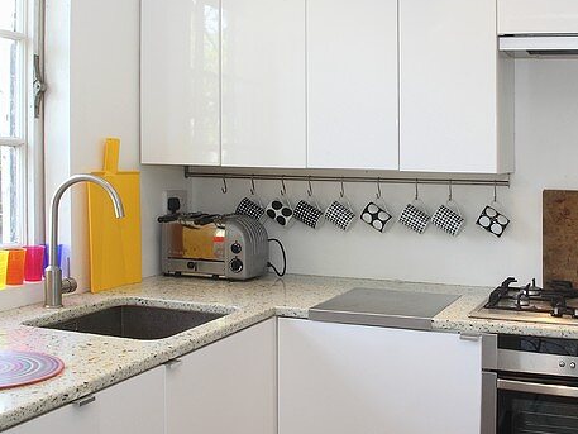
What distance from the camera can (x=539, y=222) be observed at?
2.85 meters

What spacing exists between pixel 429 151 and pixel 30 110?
1.32 metres

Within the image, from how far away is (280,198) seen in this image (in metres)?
3.29

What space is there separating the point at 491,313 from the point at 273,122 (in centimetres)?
103

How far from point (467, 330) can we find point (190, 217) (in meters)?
1.29

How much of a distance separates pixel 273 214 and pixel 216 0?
0.85 meters

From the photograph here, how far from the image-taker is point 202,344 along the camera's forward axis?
7.32 ft

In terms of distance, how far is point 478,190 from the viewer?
295 cm

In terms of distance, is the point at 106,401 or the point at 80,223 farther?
the point at 80,223

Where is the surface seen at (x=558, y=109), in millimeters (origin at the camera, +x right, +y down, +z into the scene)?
(967, -387, 2801)

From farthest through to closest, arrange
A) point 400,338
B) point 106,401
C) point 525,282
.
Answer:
1. point 525,282
2. point 400,338
3. point 106,401

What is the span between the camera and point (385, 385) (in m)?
2.47

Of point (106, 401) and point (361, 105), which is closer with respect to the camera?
point (106, 401)

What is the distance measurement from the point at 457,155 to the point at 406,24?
0.47 meters

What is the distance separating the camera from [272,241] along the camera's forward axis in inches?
130

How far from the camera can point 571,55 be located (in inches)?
104

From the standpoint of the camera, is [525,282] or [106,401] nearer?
[106,401]

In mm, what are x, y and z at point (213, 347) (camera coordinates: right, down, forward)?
(-200, 357, 2288)

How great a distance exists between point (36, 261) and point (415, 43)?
4.63 feet

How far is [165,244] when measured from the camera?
3258 millimetres

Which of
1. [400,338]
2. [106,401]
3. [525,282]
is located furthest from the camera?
[525,282]

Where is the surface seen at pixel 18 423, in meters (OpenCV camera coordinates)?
(-0.51, 0.40, 1.66)

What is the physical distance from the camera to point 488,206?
2925 mm
